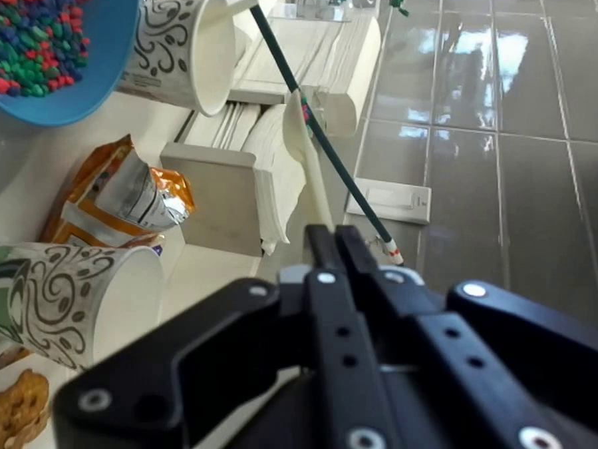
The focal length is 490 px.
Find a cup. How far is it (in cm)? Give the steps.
Pixel: (64, 298)
Edges: (50, 359), (54, 244)
Span in the image = √((54 - 50)² + (359 - 244)²) = 115 px
Physical span ≈ 6.6 cm
Depth = focal length · physical span / span in the image = 490 · 6.6 / 115 = 28.1 cm
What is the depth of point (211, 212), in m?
0.602
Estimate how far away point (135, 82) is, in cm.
35.4
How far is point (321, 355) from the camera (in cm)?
9.0
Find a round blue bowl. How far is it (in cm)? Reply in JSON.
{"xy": [55, 110], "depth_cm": 28.7}
